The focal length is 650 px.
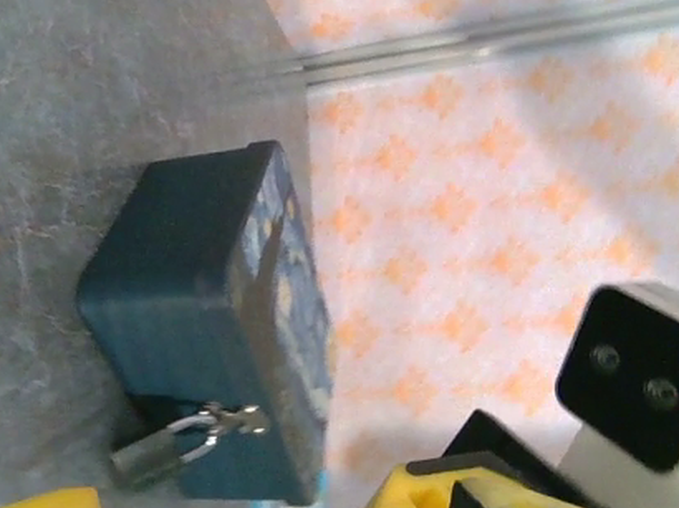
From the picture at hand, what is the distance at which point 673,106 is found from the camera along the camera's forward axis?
2.509 ft

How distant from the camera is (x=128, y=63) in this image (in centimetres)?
35.3

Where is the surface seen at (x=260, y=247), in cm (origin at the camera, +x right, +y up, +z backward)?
(-3.8, 0.3, -30.9)

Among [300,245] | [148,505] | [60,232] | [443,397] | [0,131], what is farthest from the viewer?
[443,397]

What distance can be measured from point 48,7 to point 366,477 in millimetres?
618

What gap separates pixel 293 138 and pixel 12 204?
478mm

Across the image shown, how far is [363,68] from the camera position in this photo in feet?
2.716

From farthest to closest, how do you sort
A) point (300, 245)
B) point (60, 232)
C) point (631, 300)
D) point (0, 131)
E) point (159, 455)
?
point (300, 245) > point (159, 455) > point (60, 232) > point (0, 131) > point (631, 300)

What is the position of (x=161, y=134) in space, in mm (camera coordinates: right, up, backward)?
(-107, 72, -385)

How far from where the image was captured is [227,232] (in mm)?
286

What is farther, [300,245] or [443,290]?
[443,290]

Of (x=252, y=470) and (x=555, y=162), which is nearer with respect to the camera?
(x=252, y=470)

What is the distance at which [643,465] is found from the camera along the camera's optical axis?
7.19 inches

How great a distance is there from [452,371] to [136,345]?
522mm

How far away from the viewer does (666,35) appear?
0.780m

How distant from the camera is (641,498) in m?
0.191

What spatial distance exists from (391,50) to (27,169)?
632mm

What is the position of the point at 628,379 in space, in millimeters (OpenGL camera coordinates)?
(78, -34, -183)

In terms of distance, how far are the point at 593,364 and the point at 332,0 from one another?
0.625 meters

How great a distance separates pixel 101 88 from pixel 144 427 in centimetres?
17.6

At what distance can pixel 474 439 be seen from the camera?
0.214 m

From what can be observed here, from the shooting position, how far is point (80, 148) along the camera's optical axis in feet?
0.975

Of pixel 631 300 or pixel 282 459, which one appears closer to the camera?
pixel 631 300
